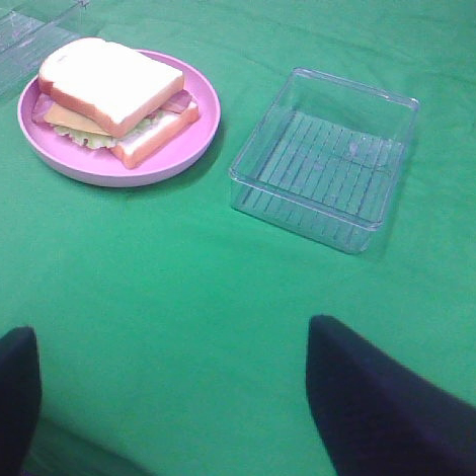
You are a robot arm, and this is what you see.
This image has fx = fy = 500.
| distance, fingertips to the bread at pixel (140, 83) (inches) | 17.0 |
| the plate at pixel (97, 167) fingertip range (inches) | 15.0 |
